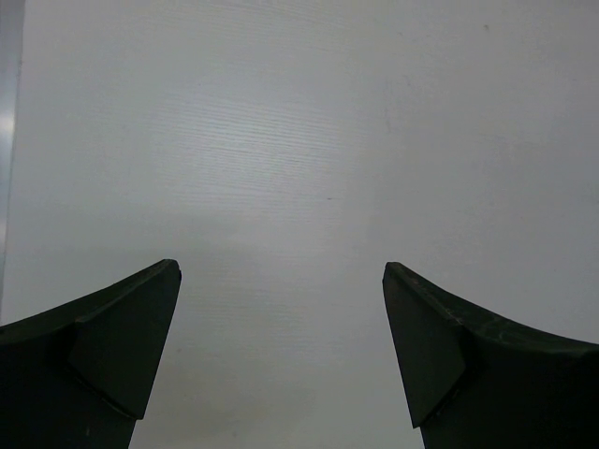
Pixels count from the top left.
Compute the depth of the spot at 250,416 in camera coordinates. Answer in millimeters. 375 mm
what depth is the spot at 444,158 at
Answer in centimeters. 43.9 cm
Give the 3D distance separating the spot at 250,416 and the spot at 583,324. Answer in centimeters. 45.2 cm
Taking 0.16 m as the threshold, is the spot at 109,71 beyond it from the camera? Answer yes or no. Yes
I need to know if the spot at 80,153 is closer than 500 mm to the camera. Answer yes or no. Yes
